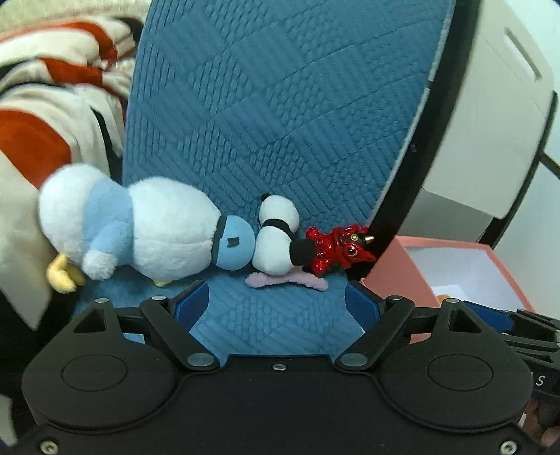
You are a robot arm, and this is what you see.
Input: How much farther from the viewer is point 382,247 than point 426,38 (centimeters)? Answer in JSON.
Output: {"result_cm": 13}
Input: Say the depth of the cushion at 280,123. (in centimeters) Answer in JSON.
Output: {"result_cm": 28}
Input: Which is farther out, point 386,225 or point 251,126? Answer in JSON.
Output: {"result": "point 386,225"}
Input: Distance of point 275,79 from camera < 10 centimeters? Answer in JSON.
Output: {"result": false}
